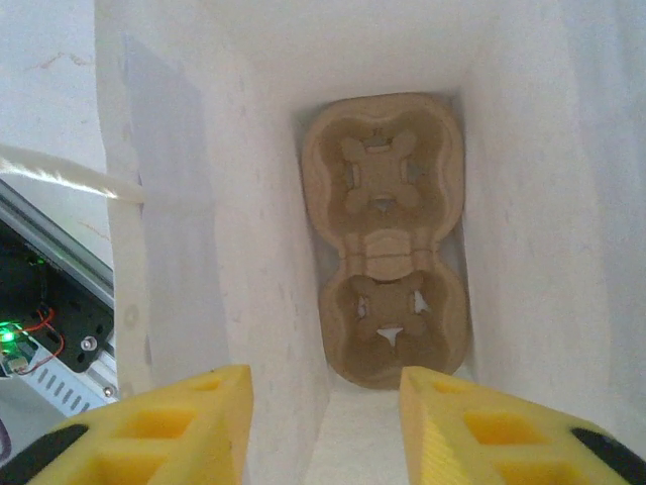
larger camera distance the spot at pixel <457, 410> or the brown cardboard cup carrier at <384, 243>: brown cardboard cup carrier at <384, 243>
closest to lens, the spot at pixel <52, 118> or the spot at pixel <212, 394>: spot at pixel <212, 394>
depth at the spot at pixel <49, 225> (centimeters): 38.5
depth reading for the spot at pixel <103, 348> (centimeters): 37.5
